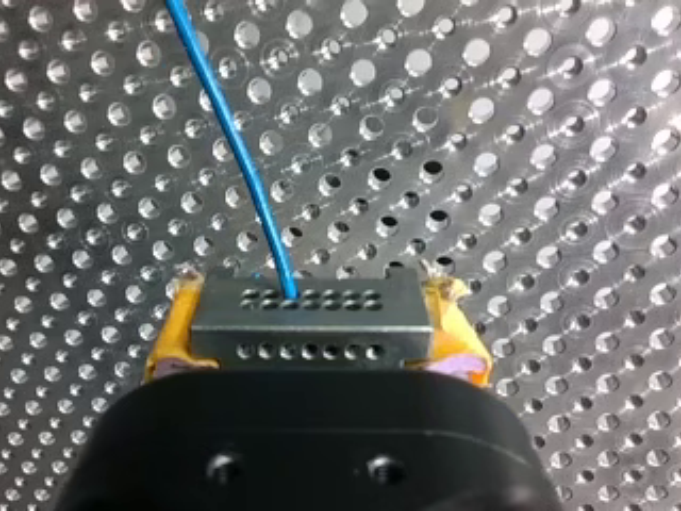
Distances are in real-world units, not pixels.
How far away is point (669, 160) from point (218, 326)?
0.187 meters

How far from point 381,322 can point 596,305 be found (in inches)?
6.81

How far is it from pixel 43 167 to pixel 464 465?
0.833 feet

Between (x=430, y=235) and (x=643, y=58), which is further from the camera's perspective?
(x=430, y=235)

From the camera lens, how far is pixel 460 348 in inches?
4.47

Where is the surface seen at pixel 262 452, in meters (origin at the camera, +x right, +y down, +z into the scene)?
(-0.009, 0.023, 0.074)

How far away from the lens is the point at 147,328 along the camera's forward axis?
29.6cm

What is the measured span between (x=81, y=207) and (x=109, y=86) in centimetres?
5.6

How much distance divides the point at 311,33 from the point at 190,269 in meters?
0.112

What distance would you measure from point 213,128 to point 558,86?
0.128 metres

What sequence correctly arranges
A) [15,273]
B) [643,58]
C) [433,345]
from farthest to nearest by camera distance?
[15,273] > [643,58] > [433,345]

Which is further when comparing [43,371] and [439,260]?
[43,371]

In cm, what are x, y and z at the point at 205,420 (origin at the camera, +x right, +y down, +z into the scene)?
(-1.7, 2.0, 7.8)

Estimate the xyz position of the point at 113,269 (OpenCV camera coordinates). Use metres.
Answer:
(-0.103, 0.006, 0.287)

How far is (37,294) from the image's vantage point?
0.301 metres

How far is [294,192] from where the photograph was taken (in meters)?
0.258

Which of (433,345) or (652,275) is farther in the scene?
(652,275)

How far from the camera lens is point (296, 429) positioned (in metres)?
0.077

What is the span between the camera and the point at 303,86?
9.47 inches

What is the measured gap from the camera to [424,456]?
74mm

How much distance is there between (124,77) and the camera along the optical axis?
25.0cm

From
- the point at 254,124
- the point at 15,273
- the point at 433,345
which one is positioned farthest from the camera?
the point at 15,273

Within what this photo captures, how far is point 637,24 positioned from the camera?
215 millimetres
